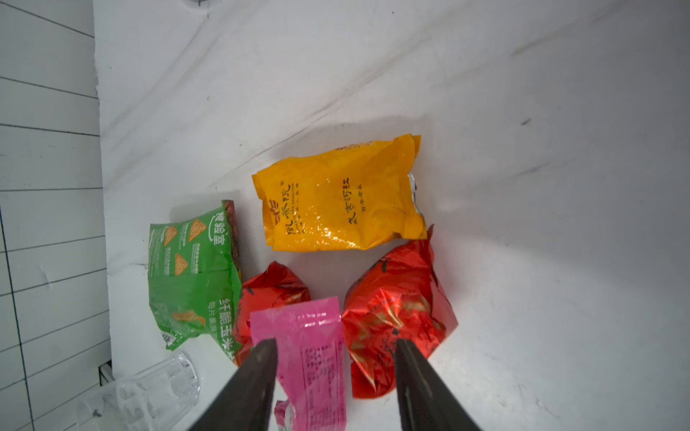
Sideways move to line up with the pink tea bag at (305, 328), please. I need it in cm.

To line the gripper up with the pink tea bag at (305, 328), it needs to move 1.7 cm to the left.

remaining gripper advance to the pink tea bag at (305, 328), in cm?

Along the tool axis, the pink tea bag at (305, 328) sits beyond the tool tip by 2.2 cm.

